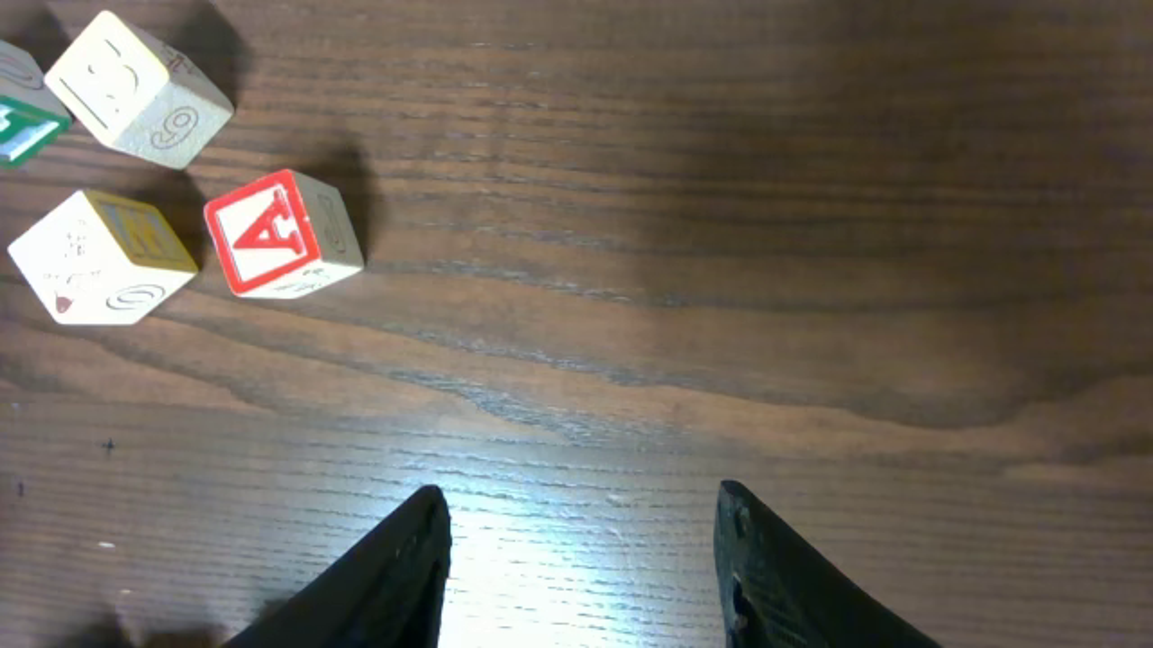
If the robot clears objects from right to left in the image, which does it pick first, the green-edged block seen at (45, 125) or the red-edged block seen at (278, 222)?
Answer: the red-edged block
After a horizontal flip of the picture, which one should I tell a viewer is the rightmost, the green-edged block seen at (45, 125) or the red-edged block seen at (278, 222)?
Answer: the green-edged block
